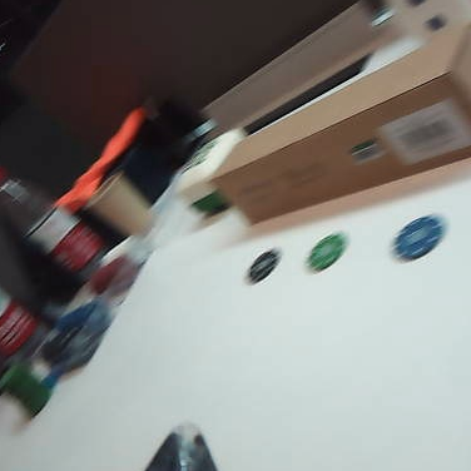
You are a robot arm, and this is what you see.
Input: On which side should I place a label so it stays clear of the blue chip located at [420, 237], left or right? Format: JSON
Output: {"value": "left"}
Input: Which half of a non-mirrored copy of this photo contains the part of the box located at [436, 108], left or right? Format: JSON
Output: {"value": "right"}
